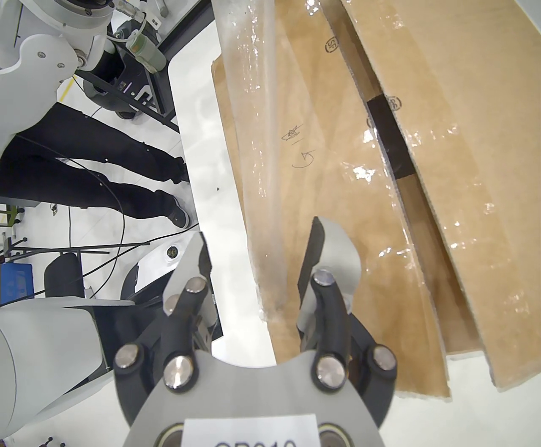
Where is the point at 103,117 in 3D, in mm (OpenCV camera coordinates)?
(-1273, -897, 1606)

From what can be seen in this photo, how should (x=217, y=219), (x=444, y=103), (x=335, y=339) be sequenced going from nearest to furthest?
1. (x=335, y=339)
2. (x=444, y=103)
3. (x=217, y=219)

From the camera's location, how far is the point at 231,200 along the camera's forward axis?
0.383 m

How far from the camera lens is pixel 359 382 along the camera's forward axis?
0.219 ft

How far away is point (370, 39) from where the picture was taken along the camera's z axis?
12.7cm

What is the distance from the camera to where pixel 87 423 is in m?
1.355

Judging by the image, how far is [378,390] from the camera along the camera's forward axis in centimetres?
6.3

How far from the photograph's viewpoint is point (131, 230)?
1.354 m

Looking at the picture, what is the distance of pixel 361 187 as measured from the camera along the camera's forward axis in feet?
0.442

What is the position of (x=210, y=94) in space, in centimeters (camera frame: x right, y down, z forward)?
(-10.3, -27.8, 41.8)

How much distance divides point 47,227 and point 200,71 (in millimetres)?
2277

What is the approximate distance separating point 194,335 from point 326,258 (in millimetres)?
60

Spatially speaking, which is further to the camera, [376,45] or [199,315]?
[376,45]

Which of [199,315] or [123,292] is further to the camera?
[123,292]

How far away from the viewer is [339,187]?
14.3 centimetres

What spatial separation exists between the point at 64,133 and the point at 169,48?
1.757ft

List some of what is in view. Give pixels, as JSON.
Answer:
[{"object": "dark slit", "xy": [387, 139]}]

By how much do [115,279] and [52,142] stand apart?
102.9 centimetres
